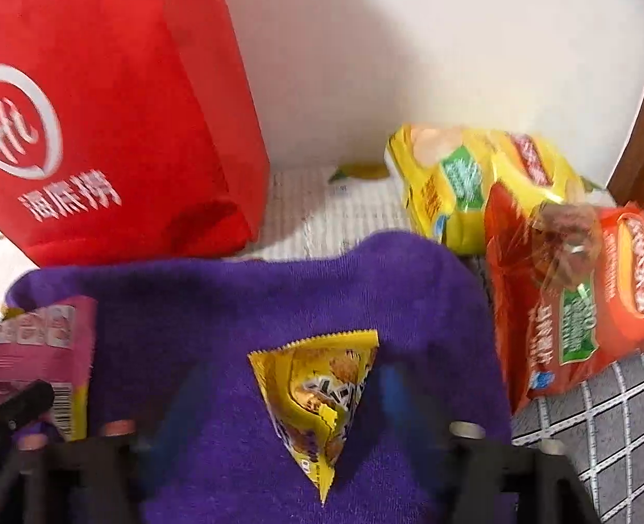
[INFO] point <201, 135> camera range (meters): 0.14
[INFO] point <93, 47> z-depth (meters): 0.08
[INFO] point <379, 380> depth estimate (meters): 0.16
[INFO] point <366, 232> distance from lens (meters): 0.23
